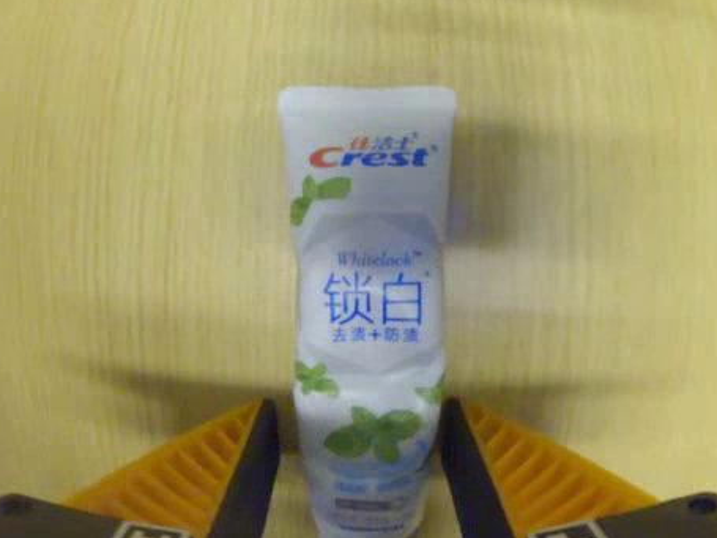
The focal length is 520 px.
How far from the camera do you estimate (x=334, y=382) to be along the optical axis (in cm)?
11.9

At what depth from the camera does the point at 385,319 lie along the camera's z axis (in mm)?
116

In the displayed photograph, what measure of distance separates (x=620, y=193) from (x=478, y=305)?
0.056 meters

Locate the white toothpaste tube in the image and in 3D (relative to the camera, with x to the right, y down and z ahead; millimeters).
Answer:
[369,291], at (2, 6, 115)

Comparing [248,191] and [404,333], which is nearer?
[404,333]

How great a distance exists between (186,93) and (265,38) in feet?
0.098

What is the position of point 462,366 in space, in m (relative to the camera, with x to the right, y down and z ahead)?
(0.029, 0.032, 0.141)

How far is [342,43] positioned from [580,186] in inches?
3.27

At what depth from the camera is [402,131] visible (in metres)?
0.109

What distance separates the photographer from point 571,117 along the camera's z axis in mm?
131

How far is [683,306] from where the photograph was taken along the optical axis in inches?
5.35

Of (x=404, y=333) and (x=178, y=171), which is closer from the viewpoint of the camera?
(x=404, y=333)

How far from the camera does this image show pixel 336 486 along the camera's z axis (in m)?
0.127

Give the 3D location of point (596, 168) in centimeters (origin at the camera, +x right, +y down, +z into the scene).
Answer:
(6.9, -3.1, 13.2)

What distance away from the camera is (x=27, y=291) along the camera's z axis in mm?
145

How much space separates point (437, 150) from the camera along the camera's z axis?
110 mm

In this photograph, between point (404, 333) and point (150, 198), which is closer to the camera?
point (404, 333)

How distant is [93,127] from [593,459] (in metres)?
0.200
